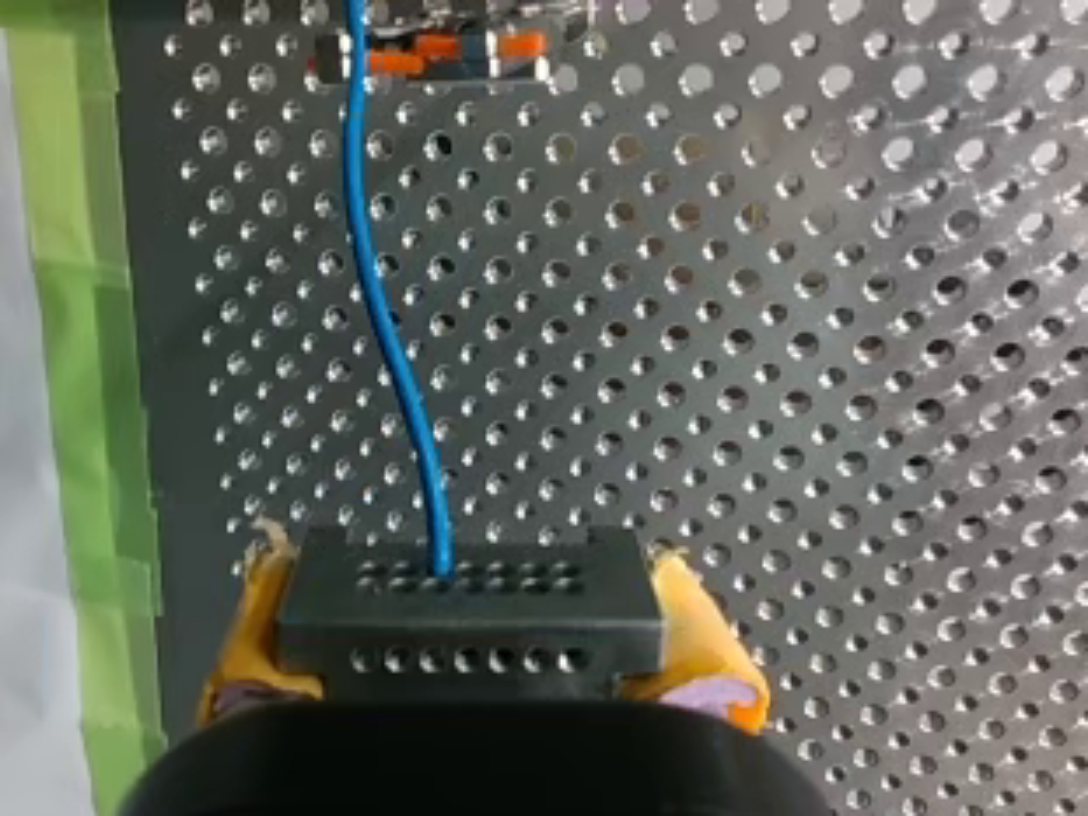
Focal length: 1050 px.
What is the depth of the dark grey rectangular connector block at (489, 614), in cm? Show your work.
Real span ≈ 3.9 cm
Opposite edges: (281, 614), (659, 614)
Apparent span = 659 − 281 = 378 px
Distance = focal length × real span ÷ apparent span = 1050 × 3.9 ÷ 378 = 10.8 cm
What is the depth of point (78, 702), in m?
0.491
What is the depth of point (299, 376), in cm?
39.1
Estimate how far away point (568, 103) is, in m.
0.327
